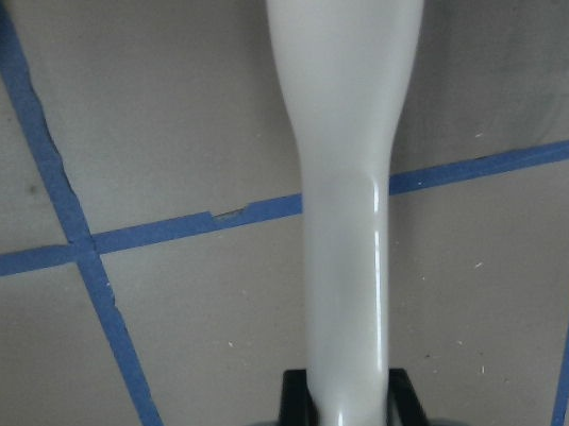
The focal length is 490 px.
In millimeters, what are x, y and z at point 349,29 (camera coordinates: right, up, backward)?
(16, 44, -120)

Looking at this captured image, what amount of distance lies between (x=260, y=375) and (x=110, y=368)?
0.242 feet

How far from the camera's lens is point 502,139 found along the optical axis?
0.720 feet

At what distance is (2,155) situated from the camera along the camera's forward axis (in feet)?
0.619

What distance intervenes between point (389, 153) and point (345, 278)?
3.7 cm

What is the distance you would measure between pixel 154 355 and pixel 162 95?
12.6 centimetres

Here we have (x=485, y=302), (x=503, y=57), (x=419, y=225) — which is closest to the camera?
(x=503, y=57)

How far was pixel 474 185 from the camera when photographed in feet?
0.746

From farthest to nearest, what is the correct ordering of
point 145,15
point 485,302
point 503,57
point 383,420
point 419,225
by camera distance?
1. point 485,302
2. point 419,225
3. point 503,57
4. point 145,15
5. point 383,420

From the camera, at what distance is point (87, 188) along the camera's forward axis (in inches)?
7.85

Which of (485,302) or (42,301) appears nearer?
(42,301)

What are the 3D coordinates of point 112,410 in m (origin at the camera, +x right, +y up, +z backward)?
(-0.087, -0.100, -0.251)

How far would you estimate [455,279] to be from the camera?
0.821 ft

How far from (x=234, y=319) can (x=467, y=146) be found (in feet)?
0.443

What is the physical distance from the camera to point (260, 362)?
253mm

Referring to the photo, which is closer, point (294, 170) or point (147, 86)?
point (147, 86)

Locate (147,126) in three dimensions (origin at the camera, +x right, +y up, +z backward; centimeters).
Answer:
(-5.3, 3.3, -19.3)

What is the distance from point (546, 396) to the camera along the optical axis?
11.96 inches

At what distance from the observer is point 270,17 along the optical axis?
131 mm

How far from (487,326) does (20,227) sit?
235 millimetres

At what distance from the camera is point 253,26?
0.599ft

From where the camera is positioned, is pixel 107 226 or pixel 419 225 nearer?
pixel 107 226
